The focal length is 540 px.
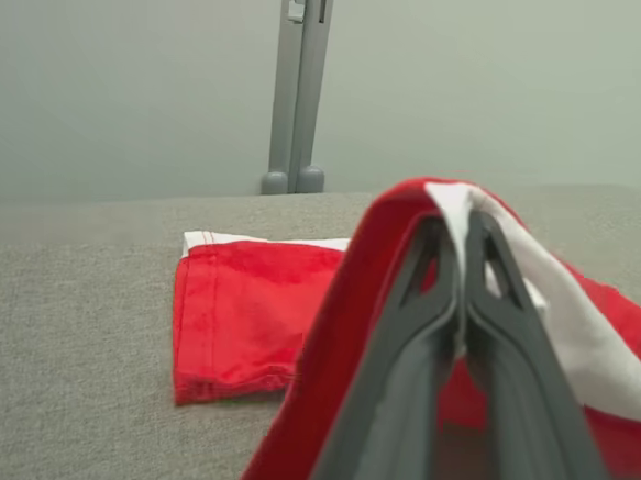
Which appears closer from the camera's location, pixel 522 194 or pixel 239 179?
pixel 522 194

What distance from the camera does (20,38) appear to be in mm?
639

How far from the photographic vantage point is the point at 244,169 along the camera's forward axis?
804 millimetres

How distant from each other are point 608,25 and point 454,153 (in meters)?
0.342

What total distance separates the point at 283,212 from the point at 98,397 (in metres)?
0.210

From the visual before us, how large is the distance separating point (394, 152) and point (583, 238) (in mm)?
412

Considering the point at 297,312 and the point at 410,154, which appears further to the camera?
the point at 410,154

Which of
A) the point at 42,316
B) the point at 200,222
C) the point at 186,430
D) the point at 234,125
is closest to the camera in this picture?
the point at 186,430

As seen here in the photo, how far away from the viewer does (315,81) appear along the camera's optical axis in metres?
0.751

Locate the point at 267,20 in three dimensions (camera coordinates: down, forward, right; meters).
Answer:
(-0.278, 0.692, -0.065)

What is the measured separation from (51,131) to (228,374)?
1.748ft

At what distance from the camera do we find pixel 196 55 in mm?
696

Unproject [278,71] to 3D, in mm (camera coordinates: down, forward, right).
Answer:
(-224, 733, -54)

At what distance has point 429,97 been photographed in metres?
0.810

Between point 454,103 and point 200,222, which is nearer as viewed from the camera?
point 200,222

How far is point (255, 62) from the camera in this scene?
71.8 centimetres

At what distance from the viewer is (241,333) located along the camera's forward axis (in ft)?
1.026

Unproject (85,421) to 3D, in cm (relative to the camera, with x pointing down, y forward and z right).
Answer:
(8.0, 27.3, -10.2)

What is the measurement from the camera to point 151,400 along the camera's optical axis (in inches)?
11.20

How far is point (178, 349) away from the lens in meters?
0.302

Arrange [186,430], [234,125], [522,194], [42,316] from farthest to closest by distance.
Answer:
[234,125] > [522,194] > [42,316] > [186,430]

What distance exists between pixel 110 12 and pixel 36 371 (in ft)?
1.587

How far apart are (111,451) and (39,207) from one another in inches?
8.64
